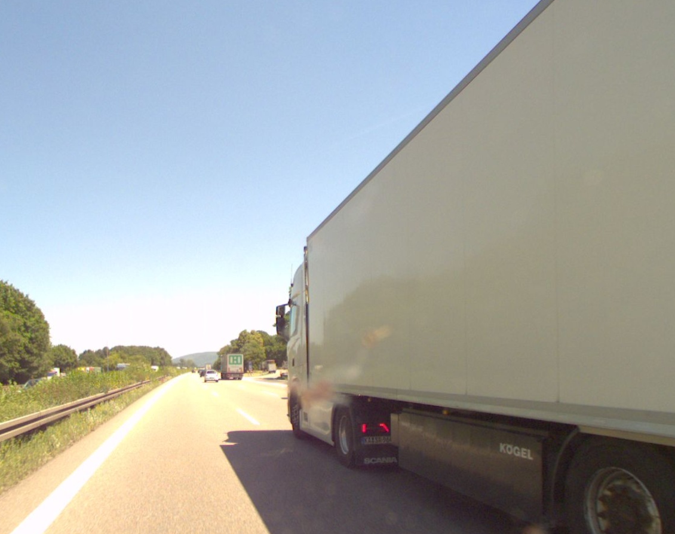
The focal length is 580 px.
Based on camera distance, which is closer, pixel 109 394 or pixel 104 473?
pixel 104 473

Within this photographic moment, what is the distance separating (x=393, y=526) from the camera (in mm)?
5531

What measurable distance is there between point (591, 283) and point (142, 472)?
6.34m

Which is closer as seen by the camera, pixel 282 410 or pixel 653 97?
pixel 653 97

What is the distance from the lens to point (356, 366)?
841cm

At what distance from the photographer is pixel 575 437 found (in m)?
4.83

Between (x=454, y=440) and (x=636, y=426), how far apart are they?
226cm

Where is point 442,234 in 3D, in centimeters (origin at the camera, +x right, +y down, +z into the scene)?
(92, -26, 608)

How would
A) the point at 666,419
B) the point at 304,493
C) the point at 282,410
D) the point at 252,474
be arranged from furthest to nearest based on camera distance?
the point at 282,410 → the point at 252,474 → the point at 304,493 → the point at 666,419

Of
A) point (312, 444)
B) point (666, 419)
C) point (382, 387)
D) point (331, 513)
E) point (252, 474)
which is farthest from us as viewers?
point (312, 444)

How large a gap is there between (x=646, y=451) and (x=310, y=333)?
7680 millimetres

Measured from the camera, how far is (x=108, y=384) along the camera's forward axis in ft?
70.2

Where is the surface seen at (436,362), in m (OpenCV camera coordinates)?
(0.92, 0.94, 6.06)

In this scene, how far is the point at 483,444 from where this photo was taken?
530 centimetres

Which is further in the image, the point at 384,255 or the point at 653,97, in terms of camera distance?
the point at 384,255

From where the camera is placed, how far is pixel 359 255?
8.47 meters

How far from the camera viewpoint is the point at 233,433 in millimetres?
13259

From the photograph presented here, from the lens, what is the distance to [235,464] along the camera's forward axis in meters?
8.90

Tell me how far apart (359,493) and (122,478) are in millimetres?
3230

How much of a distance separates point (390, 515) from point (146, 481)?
3.25m

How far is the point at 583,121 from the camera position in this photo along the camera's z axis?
4316 millimetres

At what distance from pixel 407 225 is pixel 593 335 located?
3101 millimetres

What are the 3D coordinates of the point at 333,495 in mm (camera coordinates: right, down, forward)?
(-36, 2696, 6904)
